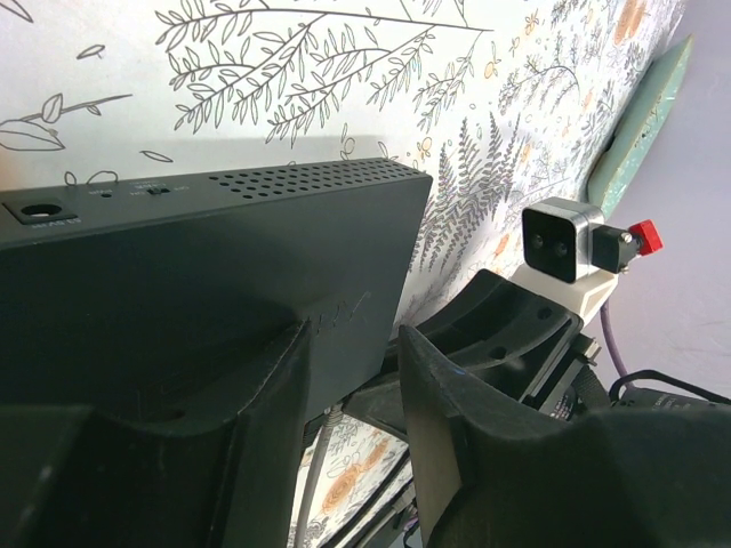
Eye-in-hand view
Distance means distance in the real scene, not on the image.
Measure the straight-line distance from point (618,466) to point (720,280). -> About 28.4 inches apart.
Between point (618,466) and point (214,112), which is at greater depth? -> I'd go with point (214,112).
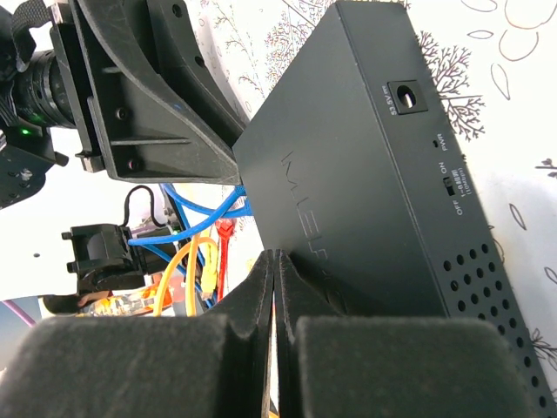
Measure the straight-line distance from point (27,146) to point (430,212). -> About 11.0 inches apart.
Between point (248,39) and point (336,21), which is at greater depth? -> I'd go with point (248,39).
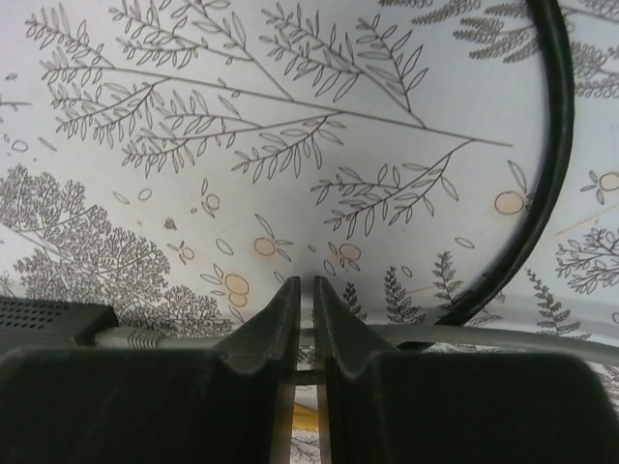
Measure the straight-line distance from point (368,210) to point (154,233). -> About 3.6 inches apart.
Between point (466,63) and point (427,286), which is at greater depth? -> I'd go with point (427,286).
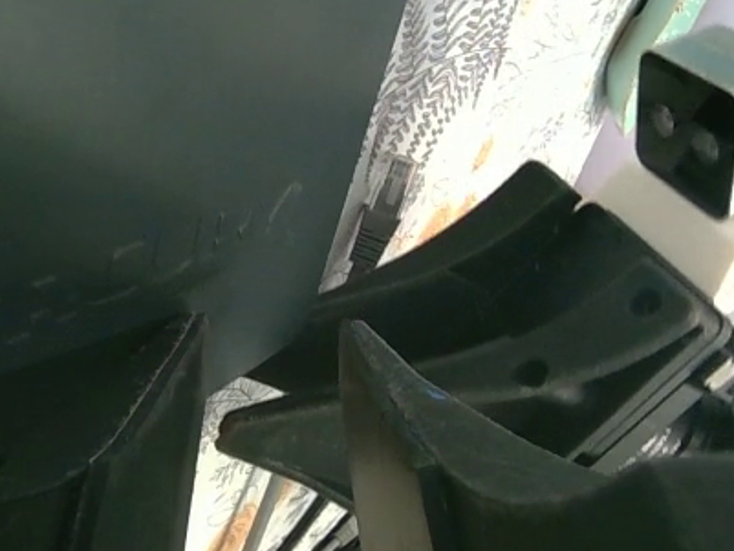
Measure the straight-line distance from point (634,301) to point (615,334). -> About 0.4 inches apart.
Between point (496,418) and point (178,209), which is at greater depth? -> I'd go with point (496,418).
